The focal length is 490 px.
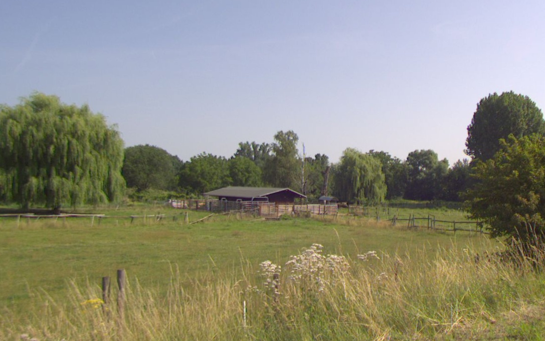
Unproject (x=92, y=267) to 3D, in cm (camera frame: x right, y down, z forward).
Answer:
(-751, 395, 2140)

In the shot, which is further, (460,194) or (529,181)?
(460,194)

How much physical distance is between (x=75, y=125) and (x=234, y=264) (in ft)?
134

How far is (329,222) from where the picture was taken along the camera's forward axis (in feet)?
184

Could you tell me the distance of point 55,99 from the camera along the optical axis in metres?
59.7

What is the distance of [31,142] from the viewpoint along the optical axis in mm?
56162

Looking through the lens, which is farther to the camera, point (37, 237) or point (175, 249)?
point (37, 237)

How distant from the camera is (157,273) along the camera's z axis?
1976cm

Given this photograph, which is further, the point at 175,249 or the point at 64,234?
the point at 64,234

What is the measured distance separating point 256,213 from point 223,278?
159 feet

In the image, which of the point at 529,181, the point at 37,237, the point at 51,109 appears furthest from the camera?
the point at 51,109

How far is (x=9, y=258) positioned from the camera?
963 inches

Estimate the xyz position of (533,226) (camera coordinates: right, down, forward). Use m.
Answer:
(6.47, 1.33, 11.66)

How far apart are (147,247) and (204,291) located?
1551 centimetres

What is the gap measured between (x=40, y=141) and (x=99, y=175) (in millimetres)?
7126

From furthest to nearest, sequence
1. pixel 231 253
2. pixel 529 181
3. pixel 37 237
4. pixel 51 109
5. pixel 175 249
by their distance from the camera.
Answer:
pixel 51 109 > pixel 37 237 > pixel 175 249 > pixel 231 253 > pixel 529 181

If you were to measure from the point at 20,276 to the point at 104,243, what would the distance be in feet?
41.3

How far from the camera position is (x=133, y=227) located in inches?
1856

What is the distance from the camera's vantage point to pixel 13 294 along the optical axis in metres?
15.3

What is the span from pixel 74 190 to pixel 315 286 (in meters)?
46.5

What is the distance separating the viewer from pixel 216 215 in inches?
2514

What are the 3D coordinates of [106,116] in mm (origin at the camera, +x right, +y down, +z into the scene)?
(-20616, -6449, 65180)

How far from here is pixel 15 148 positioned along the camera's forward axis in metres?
55.2
